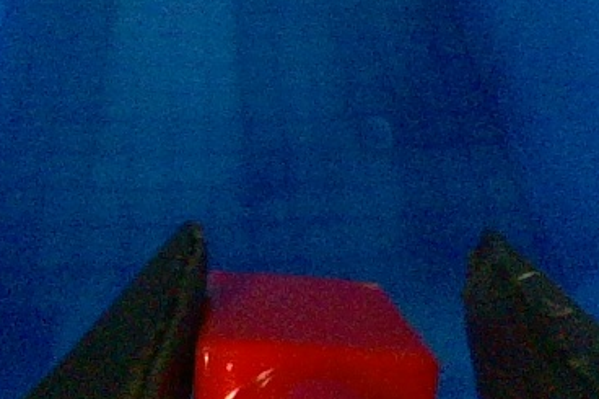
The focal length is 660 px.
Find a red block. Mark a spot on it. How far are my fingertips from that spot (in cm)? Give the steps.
Where the fingertips would meet: at (329, 259), depth ≈ 10.1 cm
Red block: at (303, 380), depth ≈ 7.7 cm
Forward = object depth - fingertip depth = 7.7 - 10.1 = -2.4 cm
Right of the fingertips ≈ -0.5 cm
Down from the fingertips ≈ 0.9 cm
Total distance = √(forward² + right² + down²) = √((-2.4)² + (-0.5)² + 0.9²) = 2.6 cm
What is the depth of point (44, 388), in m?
0.07
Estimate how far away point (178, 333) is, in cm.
8.3
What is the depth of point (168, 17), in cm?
42.3
